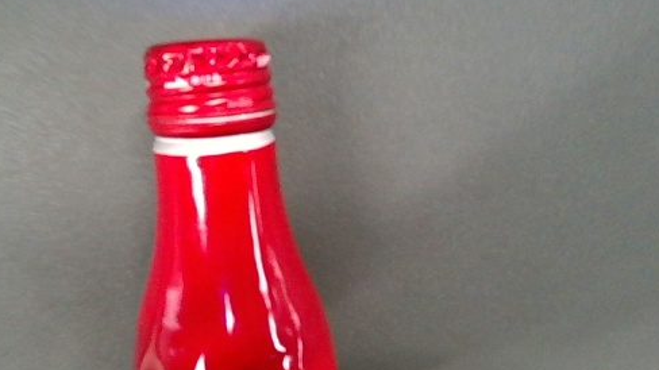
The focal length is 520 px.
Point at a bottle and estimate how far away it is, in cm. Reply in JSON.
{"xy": [235, 363], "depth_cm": 10.3}
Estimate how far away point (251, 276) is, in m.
0.105
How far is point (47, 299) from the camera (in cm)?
15.7
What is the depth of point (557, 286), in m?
0.165
